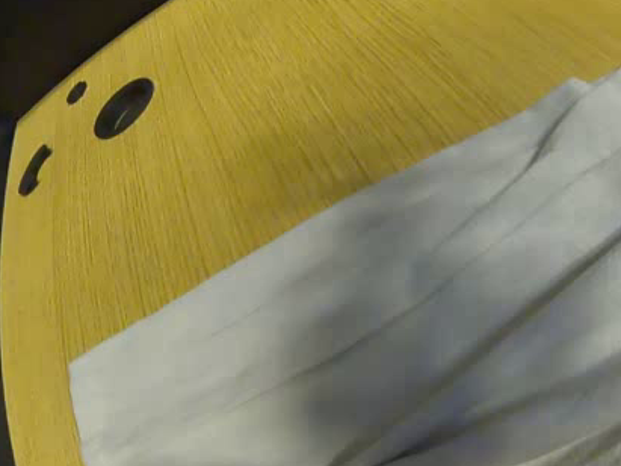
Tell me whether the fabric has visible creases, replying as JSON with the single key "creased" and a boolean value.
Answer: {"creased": true}
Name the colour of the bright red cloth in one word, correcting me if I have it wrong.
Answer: White
Work out which of the point at x=573, y=297 and the wooden counter at x=302, y=43 is closer to the camera. Reply in plain English.
Answer: The point at x=573, y=297 is closer.
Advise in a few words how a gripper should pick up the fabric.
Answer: Pinch a raised fold and lift gently.
